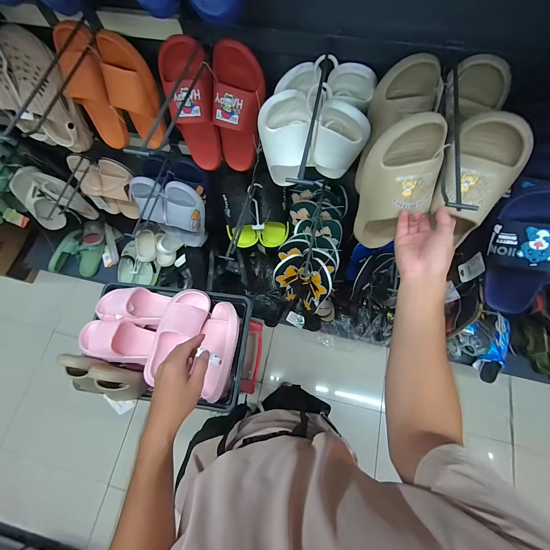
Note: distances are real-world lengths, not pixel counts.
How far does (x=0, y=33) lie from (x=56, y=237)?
120.1 centimetres

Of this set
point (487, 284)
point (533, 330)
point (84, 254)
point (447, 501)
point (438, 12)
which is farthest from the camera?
point (84, 254)

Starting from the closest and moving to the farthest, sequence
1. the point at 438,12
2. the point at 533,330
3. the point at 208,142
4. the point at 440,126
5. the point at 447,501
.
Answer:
the point at 447,501 → the point at 440,126 → the point at 208,142 → the point at 438,12 → the point at 533,330

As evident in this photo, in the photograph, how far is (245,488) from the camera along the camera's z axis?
313 mm

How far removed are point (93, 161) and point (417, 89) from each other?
98.0 centimetres

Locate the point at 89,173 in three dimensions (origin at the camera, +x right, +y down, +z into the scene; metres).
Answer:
(-0.646, -0.352, 0.954)

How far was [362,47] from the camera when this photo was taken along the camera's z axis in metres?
0.508

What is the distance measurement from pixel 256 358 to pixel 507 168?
127.9 cm

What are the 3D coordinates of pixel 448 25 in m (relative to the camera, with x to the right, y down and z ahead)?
(0.539, -0.774, 0.852)

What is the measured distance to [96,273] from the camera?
1632 mm

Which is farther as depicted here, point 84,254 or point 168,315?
point 84,254

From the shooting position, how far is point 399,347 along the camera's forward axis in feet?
1.385

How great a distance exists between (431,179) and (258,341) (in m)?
1.281

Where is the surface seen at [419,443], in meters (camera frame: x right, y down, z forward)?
(0.197, 0.230, 0.375)

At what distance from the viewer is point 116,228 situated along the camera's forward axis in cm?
162.6

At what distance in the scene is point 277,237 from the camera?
102.9cm

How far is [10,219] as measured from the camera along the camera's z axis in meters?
1.138

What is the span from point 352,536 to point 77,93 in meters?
0.930

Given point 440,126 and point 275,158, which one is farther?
point 275,158

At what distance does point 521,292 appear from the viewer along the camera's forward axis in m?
0.541

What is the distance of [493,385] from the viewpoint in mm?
1455

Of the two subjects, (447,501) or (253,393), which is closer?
(447,501)

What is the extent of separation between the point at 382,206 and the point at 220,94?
41.8cm
